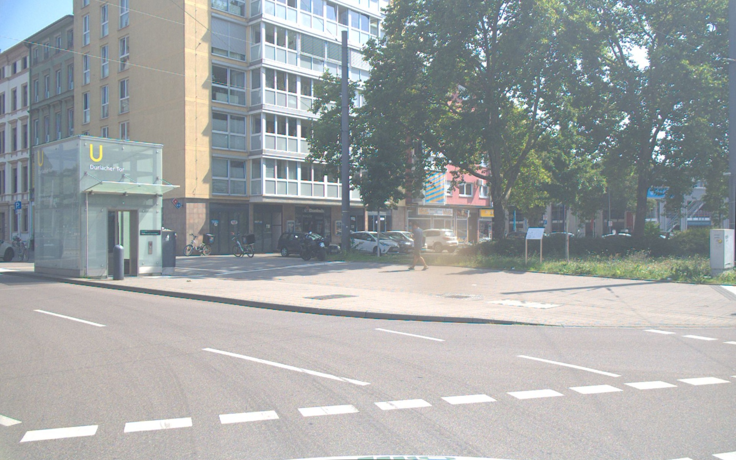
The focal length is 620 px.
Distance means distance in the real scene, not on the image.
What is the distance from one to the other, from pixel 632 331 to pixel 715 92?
20791mm

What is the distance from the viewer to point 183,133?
119 feet

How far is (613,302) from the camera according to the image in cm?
1340

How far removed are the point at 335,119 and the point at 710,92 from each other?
57.5 ft

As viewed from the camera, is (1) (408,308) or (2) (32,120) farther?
(2) (32,120)

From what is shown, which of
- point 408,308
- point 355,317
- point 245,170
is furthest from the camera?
point 245,170

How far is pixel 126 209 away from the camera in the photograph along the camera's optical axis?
67.8ft

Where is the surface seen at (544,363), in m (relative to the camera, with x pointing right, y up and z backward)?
(1.95, -1.50, -7.08)

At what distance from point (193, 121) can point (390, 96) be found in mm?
12132

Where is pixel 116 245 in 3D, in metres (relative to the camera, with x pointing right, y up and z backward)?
(-8.56, -0.61, -20.56)

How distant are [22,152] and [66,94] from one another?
33.7 ft

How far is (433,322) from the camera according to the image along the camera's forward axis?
10.5 m

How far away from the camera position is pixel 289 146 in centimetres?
4049

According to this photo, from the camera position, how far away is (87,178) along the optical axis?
1937 centimetres

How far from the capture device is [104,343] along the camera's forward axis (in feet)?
26.9

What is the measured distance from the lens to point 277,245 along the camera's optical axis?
4218cm

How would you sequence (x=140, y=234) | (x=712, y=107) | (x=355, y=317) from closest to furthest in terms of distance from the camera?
(x=355, y=317)
(x=140, y=234)
(x=712, y=107)

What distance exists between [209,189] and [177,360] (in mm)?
31447

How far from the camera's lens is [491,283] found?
1728 centimetres

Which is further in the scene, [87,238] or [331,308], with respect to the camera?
[87,238]

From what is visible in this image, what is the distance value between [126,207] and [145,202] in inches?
27.3

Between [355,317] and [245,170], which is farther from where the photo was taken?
[245,170]

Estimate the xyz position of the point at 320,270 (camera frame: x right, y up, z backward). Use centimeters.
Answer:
(-189, -149, -2180)
